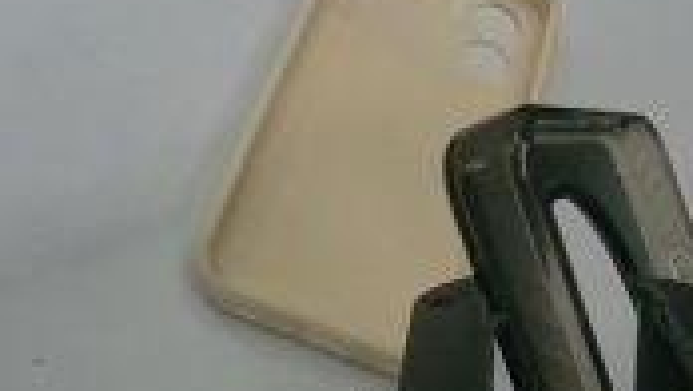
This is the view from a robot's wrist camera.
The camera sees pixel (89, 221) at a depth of 24.0cm.
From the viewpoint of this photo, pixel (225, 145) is 26.4cm away.
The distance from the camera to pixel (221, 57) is 28.0cm.
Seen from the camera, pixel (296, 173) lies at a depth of 26.5cm.
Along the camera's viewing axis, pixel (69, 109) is 25.6cm out.
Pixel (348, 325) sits 24.4cm from the camera.
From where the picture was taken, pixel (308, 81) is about 28.4cm away.
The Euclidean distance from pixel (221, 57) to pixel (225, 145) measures 3.2cm.
